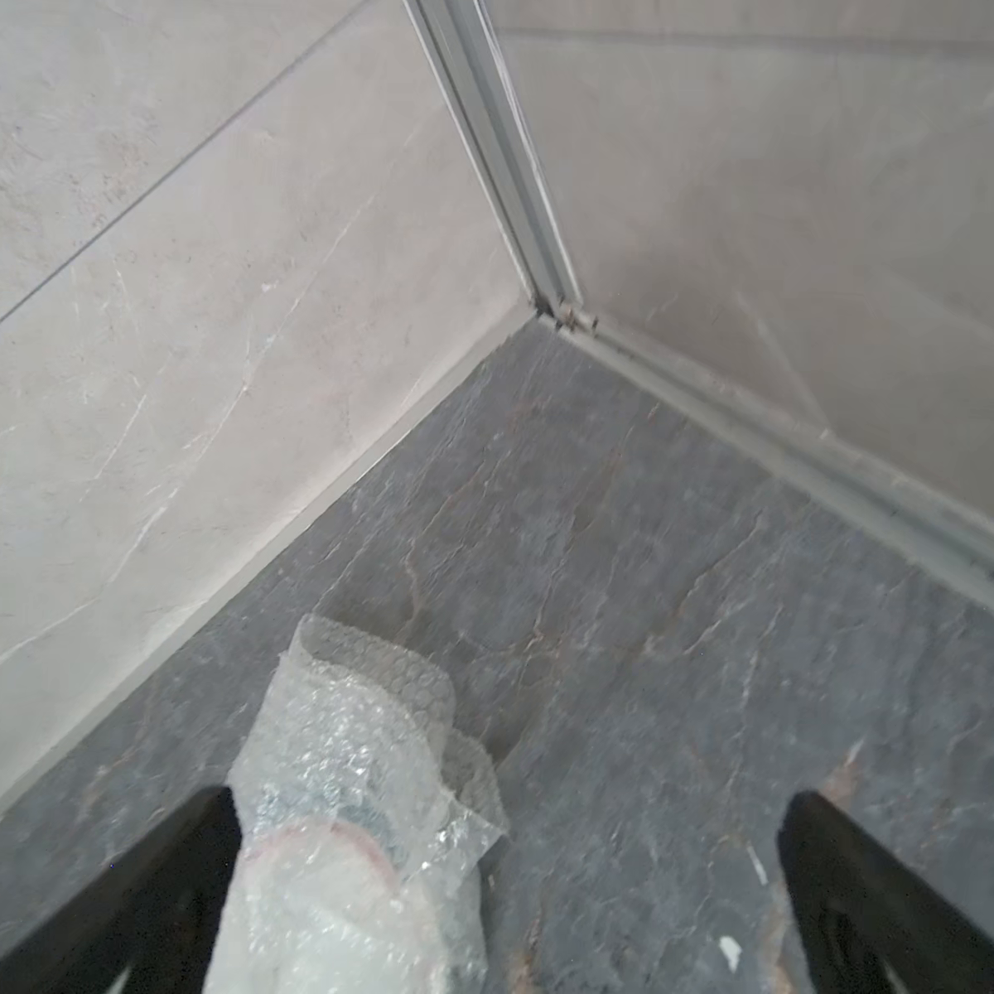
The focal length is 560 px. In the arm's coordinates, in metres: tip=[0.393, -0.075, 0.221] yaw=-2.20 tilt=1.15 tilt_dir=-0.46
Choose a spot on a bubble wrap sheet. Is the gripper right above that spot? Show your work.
Bubble wrap sheet: pixel (372, 816)
Spot straight below the gripper: (690, 904)
Gap right in the image ≈ -0.147 m
Gap up in the image ≈ 0.034 m
Image right, in the arm's axes = (cos(yaw), sin(yaw)) = (cos(-2.20), sin(-2.20)) = (-0.589, -0.808)
Image up, in the arm's axes = (-sin(yaw), cos(yaw)) = (0.808, -0.589)
Move = gap right × image right + gap up × image up = -0.147 × (-0.589, -0.808) + 0.034 × (0.808, -0.589) = (0.114, 0.099) m
New position = tip + move = (0.393, -0.075) + (0.114, 0.099) = (0.507, 0.024) m
Length of the move = √(0.114² + 0.099²) = 0.151 m
Lined up (within 0.02 m)? 0.151 ≥ 0.02, so no
